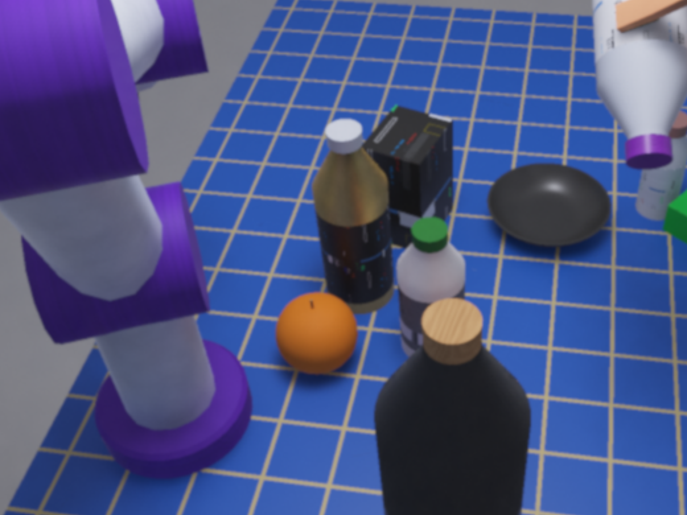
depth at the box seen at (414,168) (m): 0.836
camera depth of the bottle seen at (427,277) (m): 0.739
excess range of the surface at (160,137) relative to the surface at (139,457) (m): 1.843
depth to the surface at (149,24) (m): 0.587
